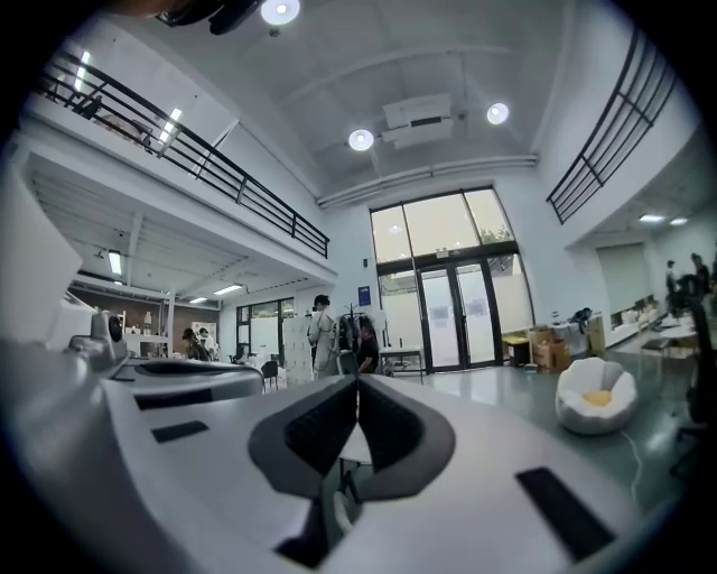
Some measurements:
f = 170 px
Q1. Of the surface at 223,290 and the surface at 225,202, which is a longer way from the camera? Format: JSON
A1. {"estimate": "surface at 223,290"}

Q2. Of the surface at 301,288 and the surface at 440,272, which is a longer way from the camera? Format: JSON
A2. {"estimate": "surface at 301,288"}

Q3. the depth at the surface at 447,268, in feet? Format: JSON
A3. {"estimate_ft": 11.9}

Q4. the depth at the surface at 380,349, in feet? Format: JSON
A4. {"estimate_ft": 10.4}

